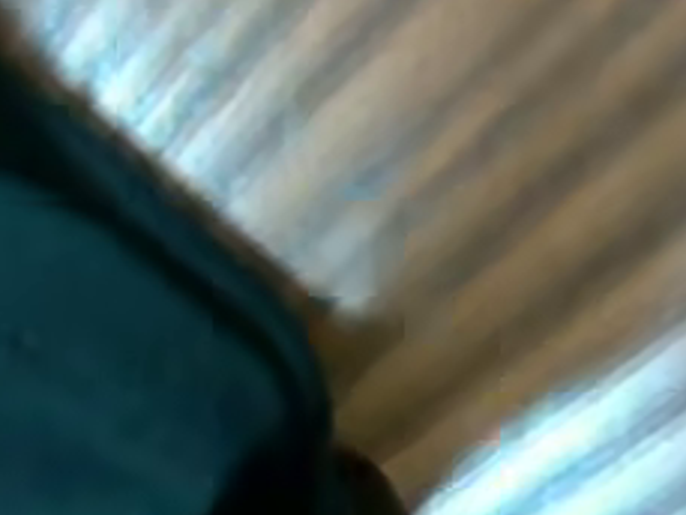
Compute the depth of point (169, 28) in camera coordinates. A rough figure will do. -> It's 7 centimeters away.
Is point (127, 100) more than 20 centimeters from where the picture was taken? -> no
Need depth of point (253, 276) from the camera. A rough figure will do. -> Somewhere near 9 centimeters.
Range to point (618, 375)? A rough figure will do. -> It's 9 centimeters away.
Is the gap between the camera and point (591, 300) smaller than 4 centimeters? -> no
